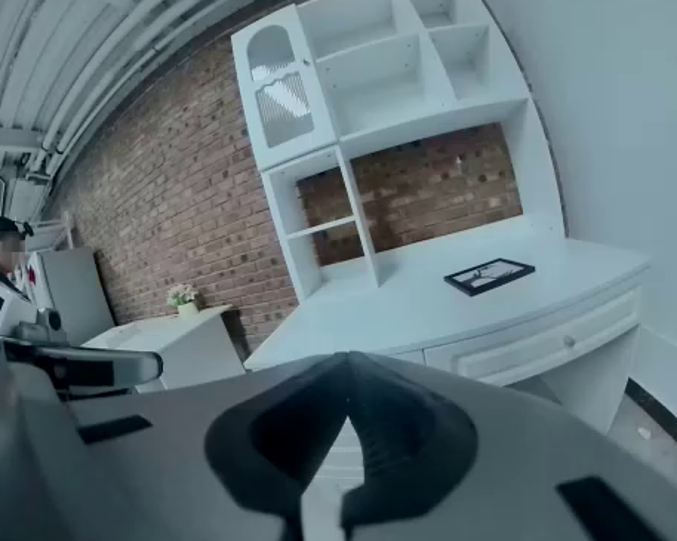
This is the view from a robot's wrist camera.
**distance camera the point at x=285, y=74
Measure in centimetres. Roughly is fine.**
Approximately 61 centimetres

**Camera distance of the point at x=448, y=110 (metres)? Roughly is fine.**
Approximately 0.55 metres

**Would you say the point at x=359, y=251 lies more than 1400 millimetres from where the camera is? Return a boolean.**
False

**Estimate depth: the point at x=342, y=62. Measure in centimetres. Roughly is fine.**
Approximately 61 centimetres

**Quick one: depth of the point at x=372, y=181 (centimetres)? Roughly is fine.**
Approximately 96 centimetres

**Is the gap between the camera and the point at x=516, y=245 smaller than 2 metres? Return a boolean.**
True

